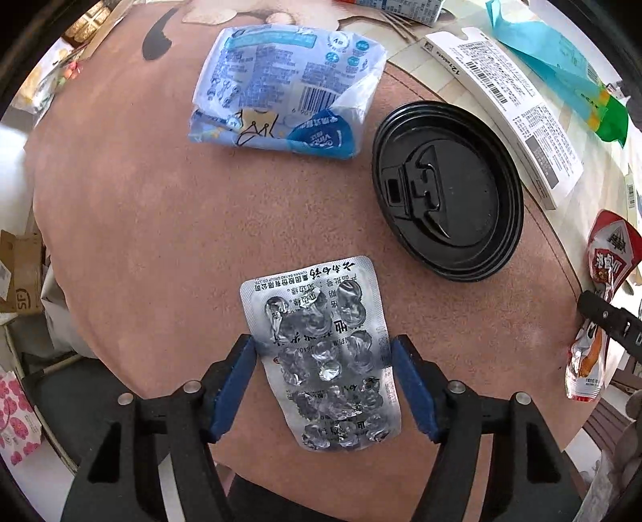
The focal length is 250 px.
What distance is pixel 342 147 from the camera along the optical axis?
10.5 centimetres

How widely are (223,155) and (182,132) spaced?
0.04 m

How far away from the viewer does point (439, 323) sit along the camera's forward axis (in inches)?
4.39

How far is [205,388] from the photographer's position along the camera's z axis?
6.6cm

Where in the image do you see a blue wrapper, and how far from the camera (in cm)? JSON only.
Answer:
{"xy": [285, 86], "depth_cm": 9.0}

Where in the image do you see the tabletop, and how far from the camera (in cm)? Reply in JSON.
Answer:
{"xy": [140, 225], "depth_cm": 11.6}

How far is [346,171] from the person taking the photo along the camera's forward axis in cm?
11.0

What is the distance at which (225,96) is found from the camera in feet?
0.29

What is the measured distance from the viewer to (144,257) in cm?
11.6

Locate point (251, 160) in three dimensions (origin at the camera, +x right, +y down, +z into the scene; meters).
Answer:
(-0.036, -0.055, 0.112)

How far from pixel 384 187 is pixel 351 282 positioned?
0.153ft

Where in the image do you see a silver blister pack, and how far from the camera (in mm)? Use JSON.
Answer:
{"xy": [321, 353], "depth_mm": 107}

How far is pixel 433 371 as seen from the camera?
7.5 cm

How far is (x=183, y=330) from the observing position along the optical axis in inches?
4.59

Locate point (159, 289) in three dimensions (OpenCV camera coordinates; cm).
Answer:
(-9.2, 1.1, 11.6)

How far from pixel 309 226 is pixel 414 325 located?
0.07 metres

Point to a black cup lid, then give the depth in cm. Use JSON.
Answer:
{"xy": [447, 193], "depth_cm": 10.6}

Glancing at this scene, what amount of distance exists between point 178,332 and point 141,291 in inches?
1.41
